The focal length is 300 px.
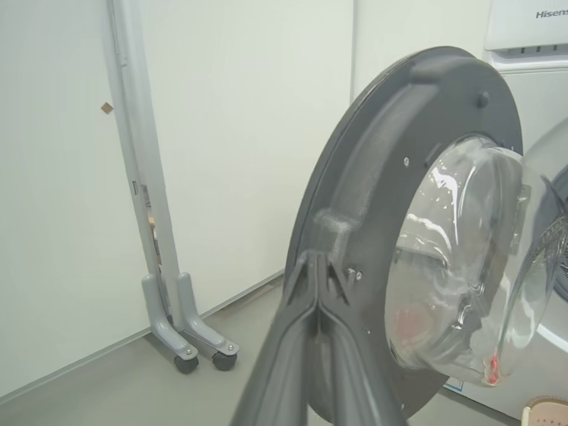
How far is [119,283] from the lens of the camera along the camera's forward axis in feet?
2.441

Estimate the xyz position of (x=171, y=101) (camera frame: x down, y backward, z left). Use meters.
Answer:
(-0.241, -0.652, 0.241)

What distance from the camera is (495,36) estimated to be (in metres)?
0.392

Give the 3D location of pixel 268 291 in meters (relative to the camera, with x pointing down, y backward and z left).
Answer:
(0.262, -0.993, 0.047)

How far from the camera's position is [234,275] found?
0.919 m

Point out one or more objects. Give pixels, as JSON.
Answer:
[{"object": "washing machine door", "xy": [373, 153]}]

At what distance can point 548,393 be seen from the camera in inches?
19.56

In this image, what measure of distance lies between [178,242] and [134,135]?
10.83 inches

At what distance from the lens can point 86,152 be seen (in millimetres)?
620

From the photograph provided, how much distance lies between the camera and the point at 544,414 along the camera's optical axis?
0.448m

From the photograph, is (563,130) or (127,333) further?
(127,333)

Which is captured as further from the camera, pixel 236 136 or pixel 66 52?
pixel 236 136

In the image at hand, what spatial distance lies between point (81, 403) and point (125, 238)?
1.144ft

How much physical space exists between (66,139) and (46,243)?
0.213m

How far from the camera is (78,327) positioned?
712 mm

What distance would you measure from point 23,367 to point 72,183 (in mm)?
419

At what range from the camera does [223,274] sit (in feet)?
2.933

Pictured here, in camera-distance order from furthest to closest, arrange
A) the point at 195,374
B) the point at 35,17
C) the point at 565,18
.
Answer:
the point at 195,374, the point at 35,17, the point at 565,18
